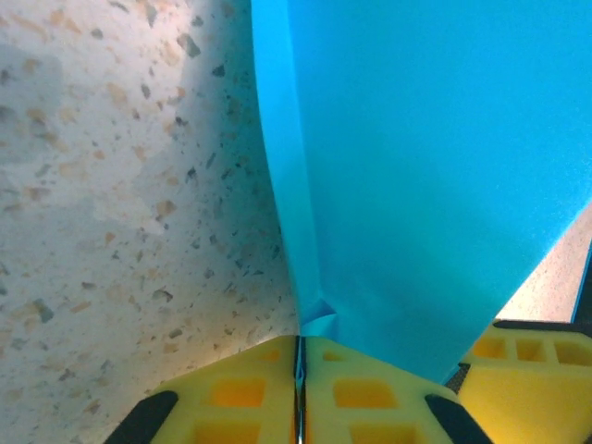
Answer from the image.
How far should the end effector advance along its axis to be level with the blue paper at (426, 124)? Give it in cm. 1.2 centimeters
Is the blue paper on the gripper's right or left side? right
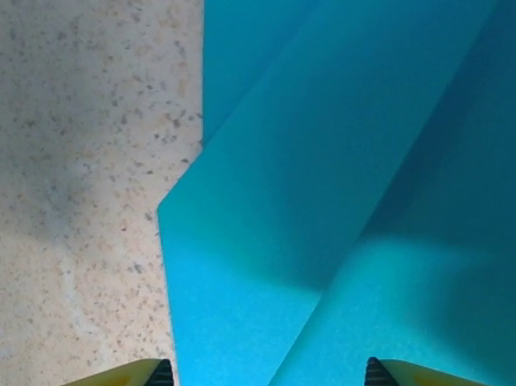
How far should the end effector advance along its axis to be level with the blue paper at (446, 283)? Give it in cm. 1.1 centimeters
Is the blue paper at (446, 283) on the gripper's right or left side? right
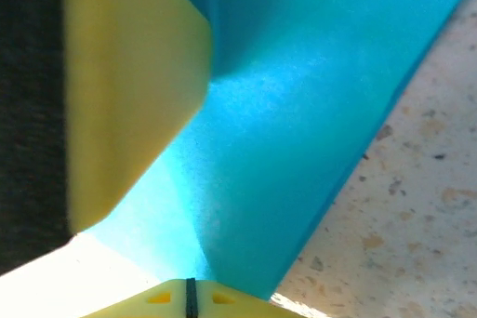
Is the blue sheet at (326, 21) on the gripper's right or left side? right
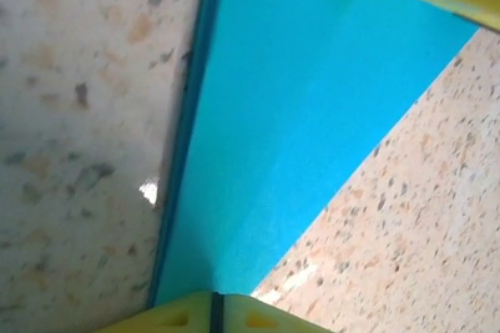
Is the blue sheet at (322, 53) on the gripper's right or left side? right
